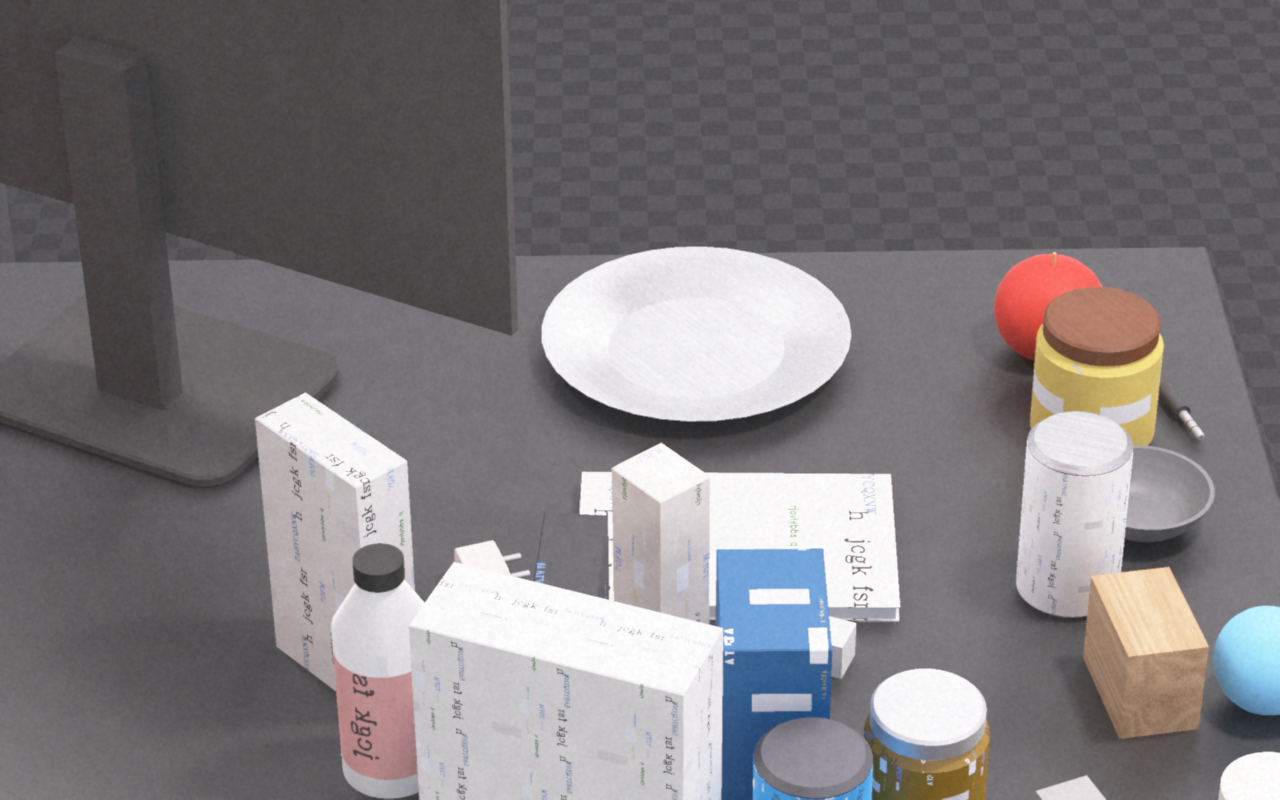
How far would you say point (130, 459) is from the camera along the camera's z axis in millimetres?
2185

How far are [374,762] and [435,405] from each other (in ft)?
1.33

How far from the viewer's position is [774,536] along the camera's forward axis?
210.3 centimetres

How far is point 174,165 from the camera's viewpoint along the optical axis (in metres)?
2.13

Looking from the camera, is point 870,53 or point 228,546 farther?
point 870,53

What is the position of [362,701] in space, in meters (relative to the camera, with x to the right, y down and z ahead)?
(-0.163, 0.177, 1.876)

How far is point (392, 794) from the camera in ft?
6.28

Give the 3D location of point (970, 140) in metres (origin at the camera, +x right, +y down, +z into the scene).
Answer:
(0.446, -0.350, 4.316)

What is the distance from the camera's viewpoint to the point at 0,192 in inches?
155.57

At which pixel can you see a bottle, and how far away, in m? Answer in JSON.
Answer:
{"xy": [377, 675], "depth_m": 1.861}

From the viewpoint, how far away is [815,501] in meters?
2.13

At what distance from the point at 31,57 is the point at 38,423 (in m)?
0.26

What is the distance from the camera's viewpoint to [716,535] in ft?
6.91

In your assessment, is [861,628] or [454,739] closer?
[454,739]

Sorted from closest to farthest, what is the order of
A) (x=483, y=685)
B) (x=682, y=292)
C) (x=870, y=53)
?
(x=483, y=685), (x=682, y=292), (x=870, y=53)

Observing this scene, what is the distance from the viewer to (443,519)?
2.14m

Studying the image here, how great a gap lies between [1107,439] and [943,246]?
2112mm

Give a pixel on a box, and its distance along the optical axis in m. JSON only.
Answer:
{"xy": [324, 519], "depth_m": 1.916}

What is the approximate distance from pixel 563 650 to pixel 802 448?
20.95 inches
